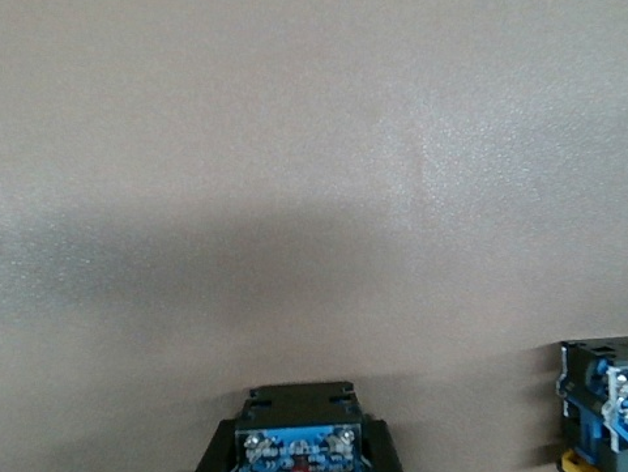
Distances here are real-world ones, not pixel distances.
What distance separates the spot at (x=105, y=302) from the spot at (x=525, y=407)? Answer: The distance is about 13.6cm.
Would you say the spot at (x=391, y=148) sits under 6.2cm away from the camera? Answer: No.
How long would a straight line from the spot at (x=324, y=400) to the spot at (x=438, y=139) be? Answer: Best guess: 8.4cm.
